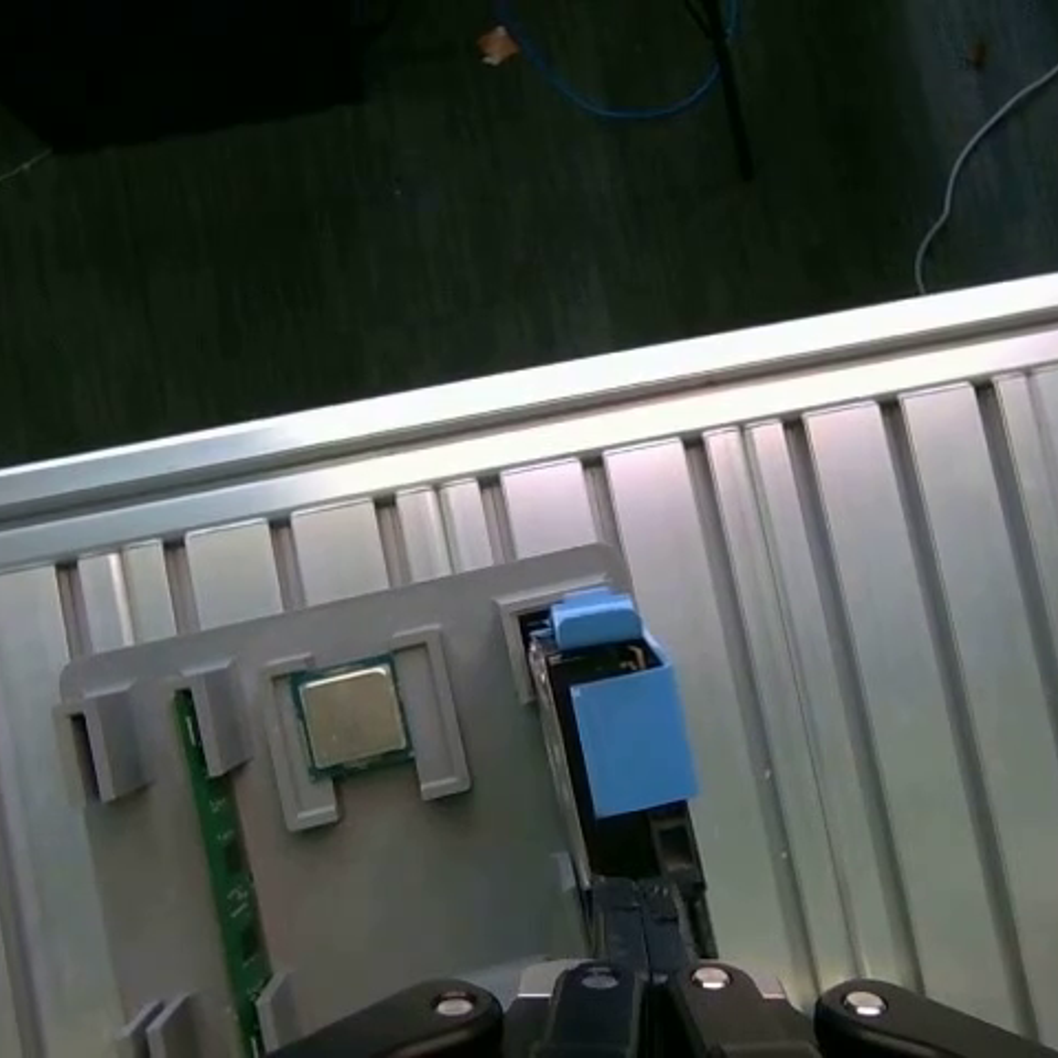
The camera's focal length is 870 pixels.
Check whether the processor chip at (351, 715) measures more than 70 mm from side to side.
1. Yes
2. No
2.
